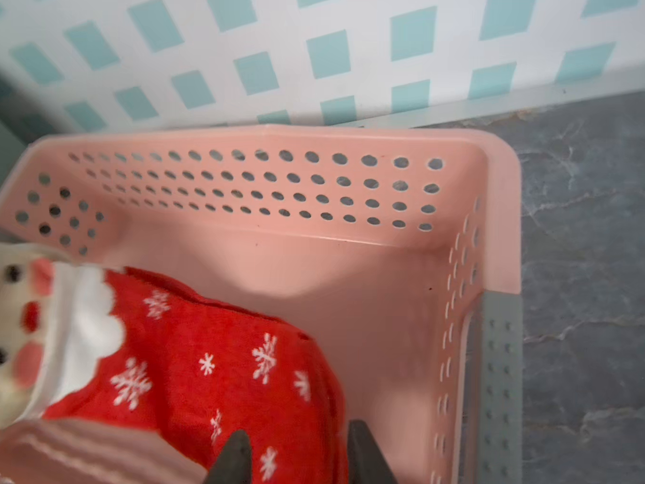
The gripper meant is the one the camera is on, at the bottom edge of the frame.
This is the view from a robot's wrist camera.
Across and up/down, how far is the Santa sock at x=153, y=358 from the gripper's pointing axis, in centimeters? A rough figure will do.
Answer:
Left: 9 cm; down: 4 cm.
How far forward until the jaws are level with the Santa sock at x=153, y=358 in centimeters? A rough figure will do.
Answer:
About 9 cm.
